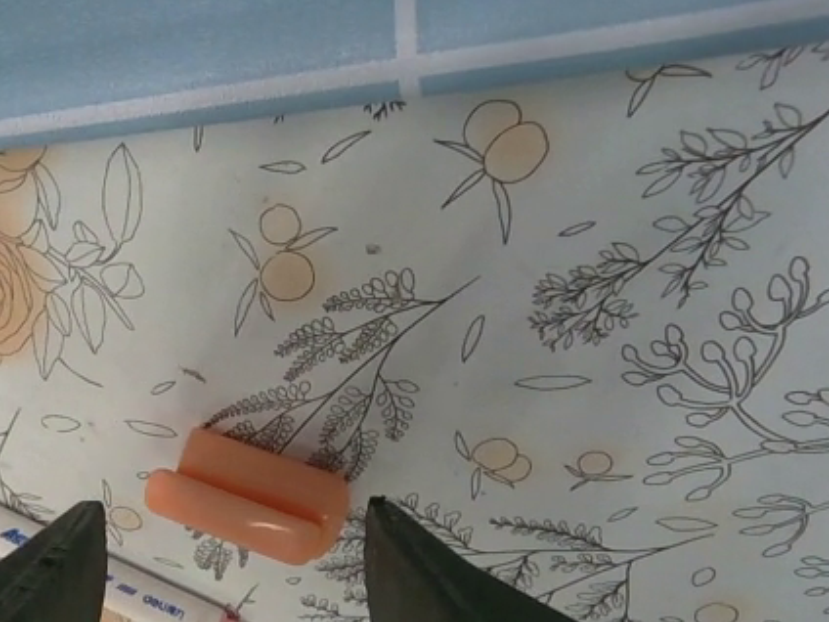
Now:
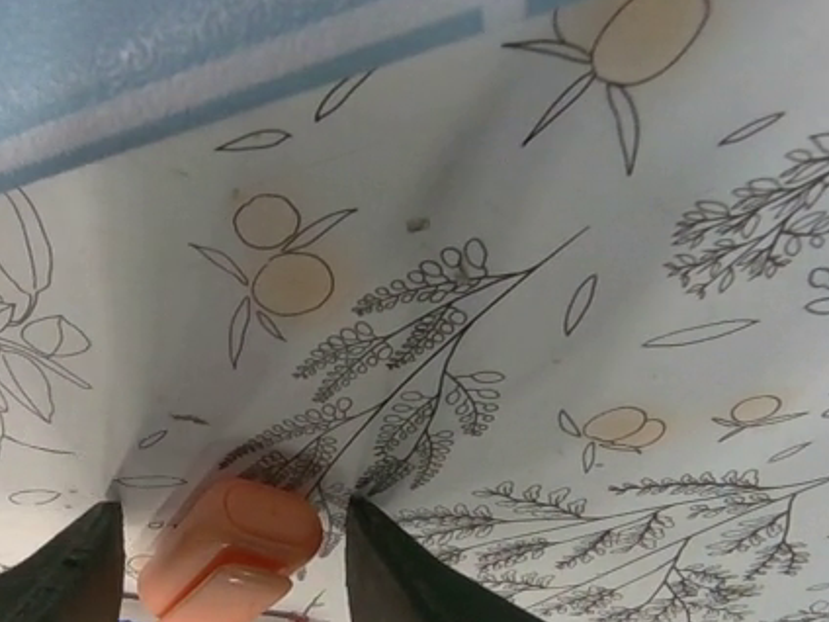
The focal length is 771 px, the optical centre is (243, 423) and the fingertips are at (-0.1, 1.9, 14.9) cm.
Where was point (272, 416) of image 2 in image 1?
[252, 386]
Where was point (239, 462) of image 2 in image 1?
[220, 425]
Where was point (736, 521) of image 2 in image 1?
[587, 582]
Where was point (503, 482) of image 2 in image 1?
[411, 493]
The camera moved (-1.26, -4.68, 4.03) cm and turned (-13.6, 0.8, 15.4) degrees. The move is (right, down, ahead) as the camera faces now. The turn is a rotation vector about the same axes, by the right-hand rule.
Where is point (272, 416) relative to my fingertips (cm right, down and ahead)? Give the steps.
In image 1: (252, 386)
Lens distortion: small
With the camera's turn undone = (252, 386) rotated by (13.6, -0.8, -15.4) degrees = (206, 199)
Shift in y = 199 − 416 = -217 px
Pixels from centre = 199 − 423 = -224 px
Depth = (focal length × move down − pixels from centre × move ahead) / shift = (771 × (-4.68) − (-224) × 4.03) / (-217) = (-3608.28 − (-902.72)) / (-217) = -2705.56 / (-217) = 12.5 cm
Right of the camera = (x − centre x) × depth / focal length = (272 − 243) × 12.5 / 771 = 0.5 cm
Down from the camera = (y − centre y) × depth / focal length = (416 − 423) × 12.5 / 771 = -0.1 cm
From the fingertips = (right, down, depth) − fingertips = (0.5, -0.1, 12.5) − (-0.1, 1.9, 14.9) = (0.6, -2.0, -2.4) cm
Between the fingers? no
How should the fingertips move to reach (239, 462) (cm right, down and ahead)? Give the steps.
In image 1: (220, 425)
Lens distortion: small
With the camera's turn undone = (220, 425) rotated by (13.6, -0.8, -15.4) degrees = (185, 249)
Shift in y = 249 − 462 = -213 px
Pixels from centre = 249 − 423 = -174 px
Depth = (focal length × move down − pixels from centre × move ahead) / shift = (771 × (-4.68) − (-174) × 4.03) / (-213) = (-3608.28 − (-701.22)) / (-213) = -2907.06 / (-213) = 13.6 cm
Right of the camera = (x − centre x) × depth / focal length = (239 − 243) × 13.6 / 771 = -0.1 cm
Down from the camera = (y − centre y) × depth / focal length = (462 − 423) × 13.6 / 771 = 0.7 cm
From the fingertips = (right, down, depth) − fingertips = (-0.1, 0.7, 13.6) − (-0.1, 1.9, 14.9) = (0.0, -1.2, -1.3) cm
Between the fingers? maybe
